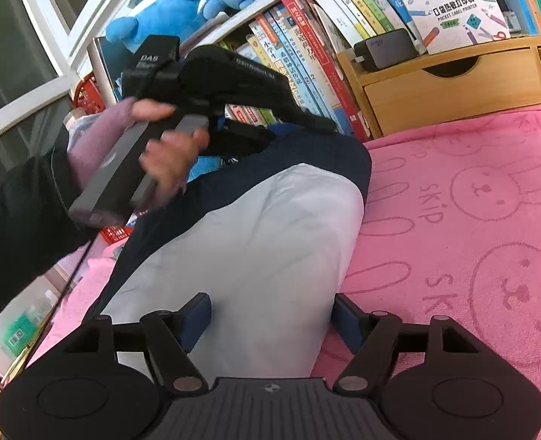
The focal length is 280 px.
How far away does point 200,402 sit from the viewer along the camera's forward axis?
48mm

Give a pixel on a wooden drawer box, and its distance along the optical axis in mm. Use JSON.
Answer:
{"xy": [453, 85], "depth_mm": 238}

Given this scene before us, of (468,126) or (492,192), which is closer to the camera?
(492,192)

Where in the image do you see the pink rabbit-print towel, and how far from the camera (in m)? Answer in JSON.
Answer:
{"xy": [472, 220], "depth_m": 0.154}

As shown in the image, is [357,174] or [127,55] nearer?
[357,174]

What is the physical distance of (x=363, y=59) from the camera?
0.284 meters

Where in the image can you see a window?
(9, 51)

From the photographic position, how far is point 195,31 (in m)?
0.357

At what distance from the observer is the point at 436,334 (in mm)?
71

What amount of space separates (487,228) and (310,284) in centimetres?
12.2

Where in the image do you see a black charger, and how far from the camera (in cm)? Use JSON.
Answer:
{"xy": [385, 52], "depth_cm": 26.8}

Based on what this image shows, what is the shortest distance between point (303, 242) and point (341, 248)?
0.024 metres

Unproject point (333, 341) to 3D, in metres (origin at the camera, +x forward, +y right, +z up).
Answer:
(0.144, 0.035, -0.067)

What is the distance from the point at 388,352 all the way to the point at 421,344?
0.023 metres

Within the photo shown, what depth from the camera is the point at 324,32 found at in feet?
0.963

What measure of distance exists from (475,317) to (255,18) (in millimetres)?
405

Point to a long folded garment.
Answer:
[265,239]

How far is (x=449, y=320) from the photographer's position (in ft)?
0.255

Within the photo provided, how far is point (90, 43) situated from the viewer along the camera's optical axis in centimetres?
36.4

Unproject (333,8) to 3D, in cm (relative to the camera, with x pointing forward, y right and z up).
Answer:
(29.7, 8.4, 28.9)

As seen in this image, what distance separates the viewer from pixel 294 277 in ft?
0.464

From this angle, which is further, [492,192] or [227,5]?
[227,5]
